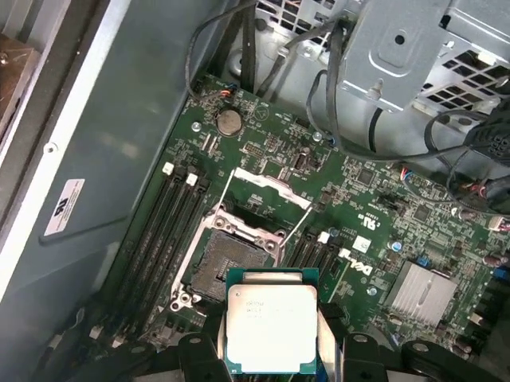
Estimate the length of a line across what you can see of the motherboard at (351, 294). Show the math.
Real size ≈ 32.0 cm
Edge pixels: (142, 197), (476, 352)
Size in the image = √((476 - 142)² + (352 - 197)²) = 368 px
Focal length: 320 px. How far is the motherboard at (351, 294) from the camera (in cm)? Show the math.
Distance = focal length × real size / size in the image = 320 × 32.0 / 368 = 27.8 cm
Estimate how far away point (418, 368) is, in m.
0.095
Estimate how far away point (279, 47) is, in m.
0.275
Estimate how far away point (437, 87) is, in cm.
24.8
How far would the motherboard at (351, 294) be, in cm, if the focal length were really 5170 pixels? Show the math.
Distance = focal length × real size / size in the image = 5170 × 32.0 / 368 = 449.6 cm
